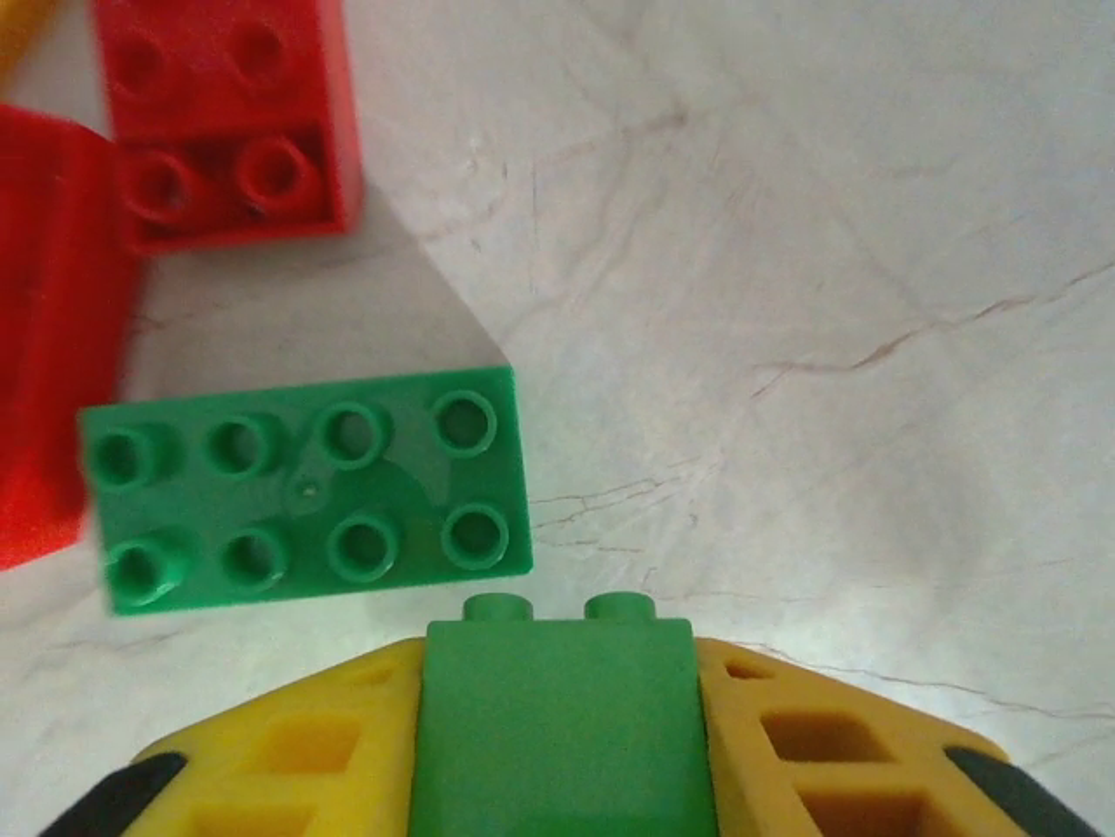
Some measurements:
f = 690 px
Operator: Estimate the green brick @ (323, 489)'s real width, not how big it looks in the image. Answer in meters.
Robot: 0.030 meters
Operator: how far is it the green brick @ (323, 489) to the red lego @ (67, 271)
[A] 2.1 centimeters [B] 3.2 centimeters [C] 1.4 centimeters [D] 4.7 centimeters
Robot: D
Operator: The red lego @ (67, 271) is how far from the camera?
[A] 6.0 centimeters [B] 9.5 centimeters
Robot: B
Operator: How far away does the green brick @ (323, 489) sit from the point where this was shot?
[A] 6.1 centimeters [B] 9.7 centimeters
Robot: B
